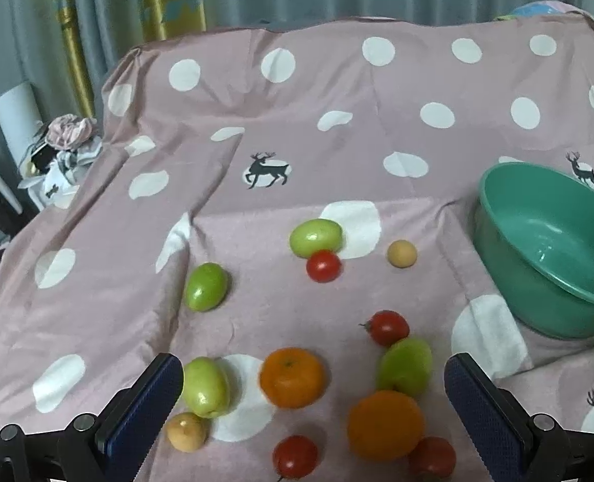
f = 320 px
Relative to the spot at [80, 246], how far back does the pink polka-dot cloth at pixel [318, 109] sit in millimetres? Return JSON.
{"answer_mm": 216}
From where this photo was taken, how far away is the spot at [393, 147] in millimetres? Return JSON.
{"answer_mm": 466}
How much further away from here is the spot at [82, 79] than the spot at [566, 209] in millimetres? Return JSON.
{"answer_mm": 543}
